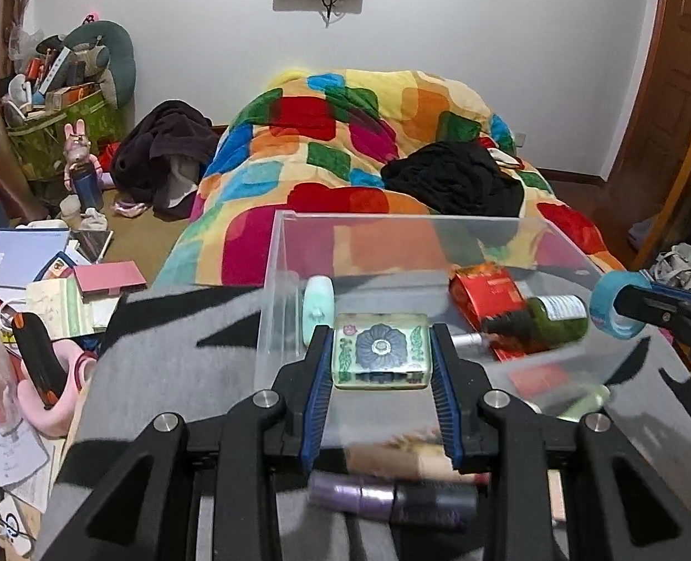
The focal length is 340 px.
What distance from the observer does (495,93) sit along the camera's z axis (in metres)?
1.541

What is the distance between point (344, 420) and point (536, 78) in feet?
6.802

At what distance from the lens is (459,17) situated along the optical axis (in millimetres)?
1234

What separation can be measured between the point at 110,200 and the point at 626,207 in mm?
2766

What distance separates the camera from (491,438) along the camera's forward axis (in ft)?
0.220

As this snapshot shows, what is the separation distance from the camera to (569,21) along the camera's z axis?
46.17 inches

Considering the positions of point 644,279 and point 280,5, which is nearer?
point 644,279

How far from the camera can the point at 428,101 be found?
78.0cm

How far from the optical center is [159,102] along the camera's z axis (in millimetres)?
1398

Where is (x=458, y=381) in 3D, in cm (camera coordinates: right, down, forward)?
(3.0, 2.8, 8.6)

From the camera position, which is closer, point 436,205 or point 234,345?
point 234,345

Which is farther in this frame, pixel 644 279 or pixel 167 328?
pixel 167 328

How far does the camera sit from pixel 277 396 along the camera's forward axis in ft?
0.267

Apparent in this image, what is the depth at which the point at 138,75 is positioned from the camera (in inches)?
49.59

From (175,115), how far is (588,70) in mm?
2193

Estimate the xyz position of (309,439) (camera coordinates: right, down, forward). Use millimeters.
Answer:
(-9, 37, 73)

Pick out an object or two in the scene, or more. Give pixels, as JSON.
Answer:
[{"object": "clear bin", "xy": [284, 291]}]

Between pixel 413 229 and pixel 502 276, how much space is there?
0.305ft
